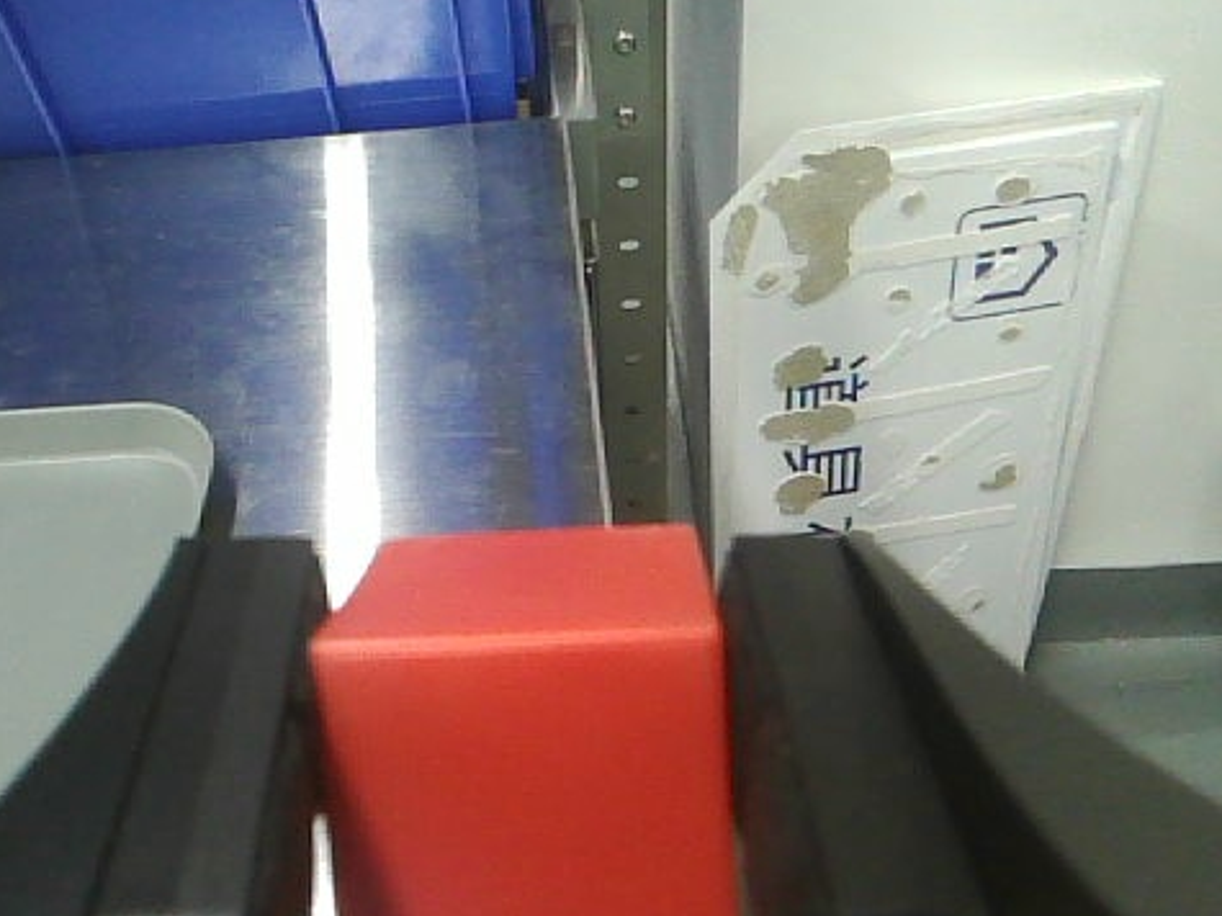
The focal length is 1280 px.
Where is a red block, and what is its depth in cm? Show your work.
Location: (523, 760)
Endpoints: (323, 748), (732, 728)
Span in the image = sqrt((732 - 323)^2 + (748 - 728)^2) = 409 px
Real span: about 3.2 cm
Distance from the camera = focal length * real span / span in the image = 1280 * 3.2 / 409 = 10.0 cm
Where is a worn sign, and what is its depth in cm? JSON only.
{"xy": [935, 371], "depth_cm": 95.7}
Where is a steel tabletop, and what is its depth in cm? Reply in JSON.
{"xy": [397, 268], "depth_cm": 50.6}
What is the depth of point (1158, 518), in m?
1.118
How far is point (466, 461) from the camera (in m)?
0.421
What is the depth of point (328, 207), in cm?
54.4
